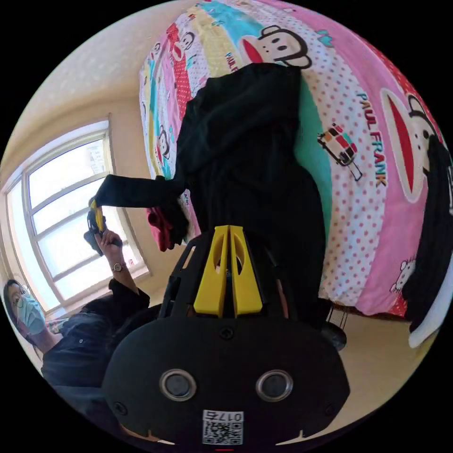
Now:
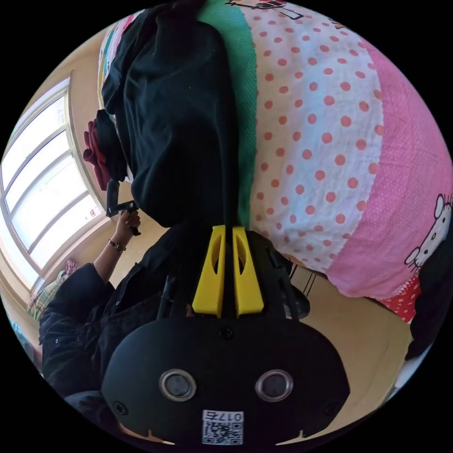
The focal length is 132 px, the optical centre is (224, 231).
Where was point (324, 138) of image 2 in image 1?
[354, 255]
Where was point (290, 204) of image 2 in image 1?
[339, 279]
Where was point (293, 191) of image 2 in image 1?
[340, 274]
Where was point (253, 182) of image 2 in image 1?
[322, 271]
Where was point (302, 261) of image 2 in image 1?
[343, 302]
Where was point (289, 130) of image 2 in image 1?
[340, 251]
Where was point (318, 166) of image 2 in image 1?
[350, 265]
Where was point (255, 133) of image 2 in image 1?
[325, 250]
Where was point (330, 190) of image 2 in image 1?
[354, 273]
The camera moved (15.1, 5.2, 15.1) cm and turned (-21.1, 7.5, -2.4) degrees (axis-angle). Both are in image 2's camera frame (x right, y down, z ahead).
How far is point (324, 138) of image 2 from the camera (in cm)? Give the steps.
Match in image 1: (354, 255)
Lens distortion: too large to triangulate
Depth ≈ 6.6 cm
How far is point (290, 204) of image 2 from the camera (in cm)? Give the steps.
Match in image 1: (339, 279)
Lens distortion: too large to triangulate
Depth ≈ 11.5 cm
